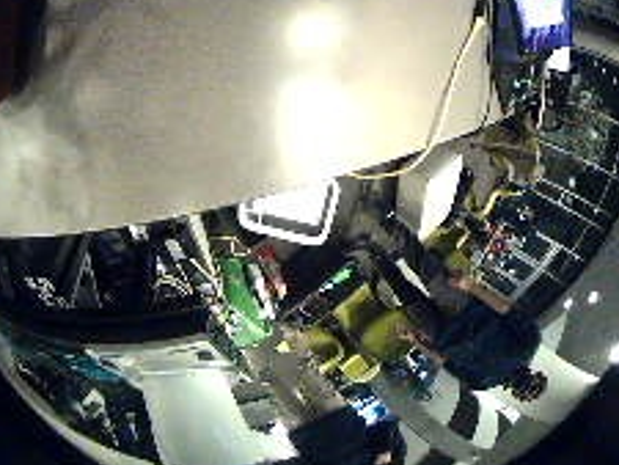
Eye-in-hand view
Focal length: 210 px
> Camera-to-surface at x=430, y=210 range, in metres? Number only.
1.370
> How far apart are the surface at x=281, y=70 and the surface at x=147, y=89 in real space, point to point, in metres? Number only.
0.094
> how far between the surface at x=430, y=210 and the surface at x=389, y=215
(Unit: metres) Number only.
0.369
